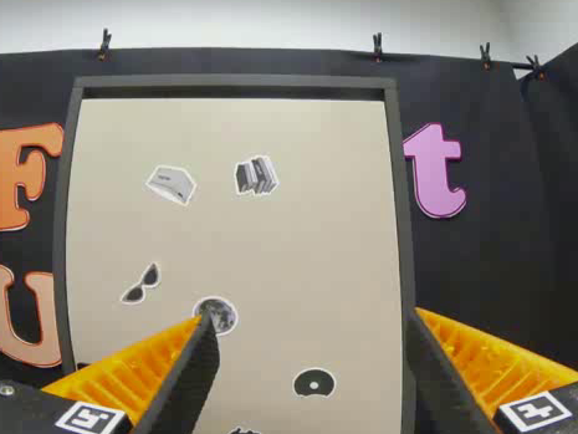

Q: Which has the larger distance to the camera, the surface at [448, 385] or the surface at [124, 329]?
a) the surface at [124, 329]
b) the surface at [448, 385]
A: a
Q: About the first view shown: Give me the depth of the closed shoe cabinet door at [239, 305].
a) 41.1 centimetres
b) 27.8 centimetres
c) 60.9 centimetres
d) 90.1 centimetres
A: a
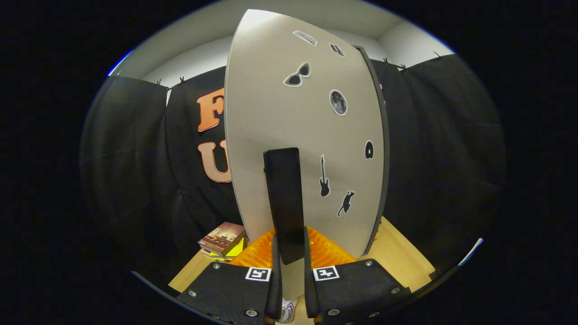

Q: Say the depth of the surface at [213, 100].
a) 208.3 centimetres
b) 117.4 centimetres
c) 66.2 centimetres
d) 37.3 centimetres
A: c
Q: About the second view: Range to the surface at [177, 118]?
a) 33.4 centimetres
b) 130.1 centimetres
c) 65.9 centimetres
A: c
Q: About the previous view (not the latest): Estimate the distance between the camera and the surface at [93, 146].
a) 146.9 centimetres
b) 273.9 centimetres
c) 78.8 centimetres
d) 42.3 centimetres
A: d
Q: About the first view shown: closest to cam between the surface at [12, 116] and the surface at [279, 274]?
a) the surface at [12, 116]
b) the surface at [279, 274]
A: b
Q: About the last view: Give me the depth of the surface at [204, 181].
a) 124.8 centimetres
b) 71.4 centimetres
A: b
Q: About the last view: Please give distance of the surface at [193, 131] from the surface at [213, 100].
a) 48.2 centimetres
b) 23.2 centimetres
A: b
